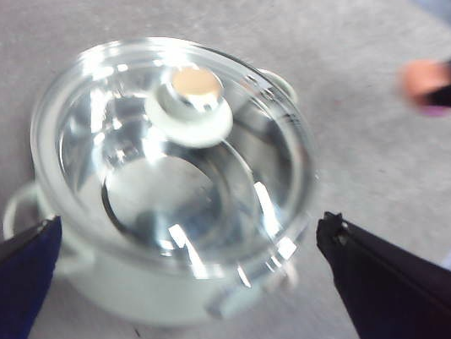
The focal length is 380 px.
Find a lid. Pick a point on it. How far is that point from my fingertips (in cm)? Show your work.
Where the fingertips would meet: pixel (191, 226), depth ≈ 13.3 cm
Lid: pixel (209, 184), depth ≈ 44.4 cm
Forward = object depth - fingertip depth = 44.4 - 13.3 = 31.1 cm
Right of the fingertips ≈ 2.0 cm
Down from the fingertips ≈ 1.4 cm
Distance = √(forward² + right² + down²) = √(31.1² + 2.0² + 1.4²) = 31.2 cm
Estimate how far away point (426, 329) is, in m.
0.082
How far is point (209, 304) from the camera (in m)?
0.298
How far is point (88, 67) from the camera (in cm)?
35.1
